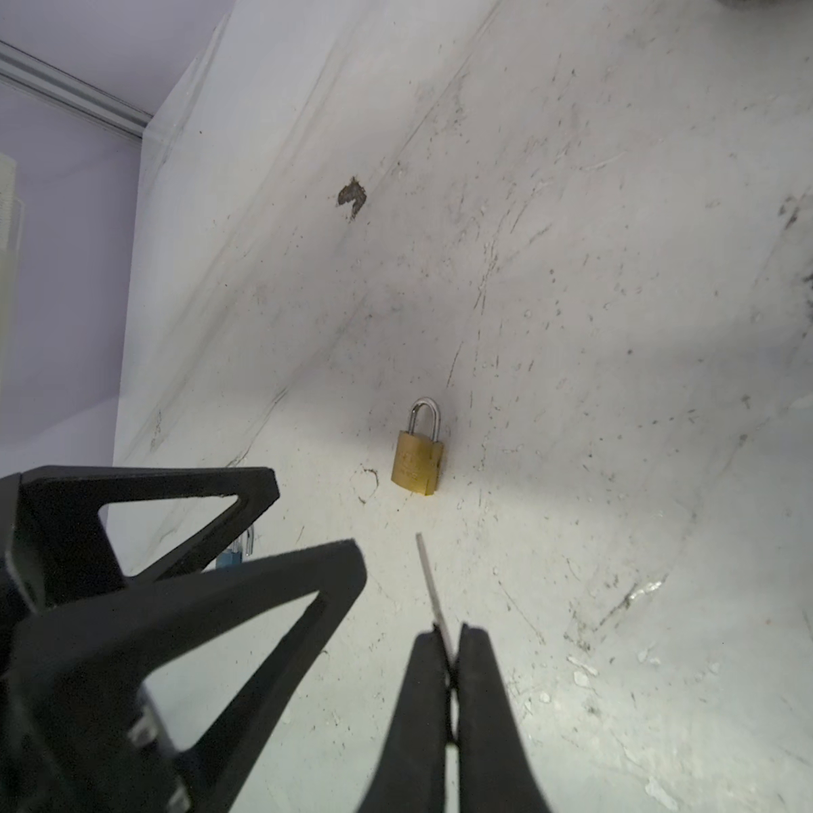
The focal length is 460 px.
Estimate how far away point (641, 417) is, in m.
0.160
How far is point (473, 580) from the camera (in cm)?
20.1
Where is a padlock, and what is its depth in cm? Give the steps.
Pixel: (417, 467)
Edge pixels: (412, 491), (428, 398)
Apparent size = sqrt((428 - 412)^2 + (491 - 398)^2) = 94 px
True size ≈ 4.4 cm
Depth = focal length * true size / apparent size = 460 * 4.4 / 94 = 21.5 cm
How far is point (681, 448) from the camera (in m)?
0.151
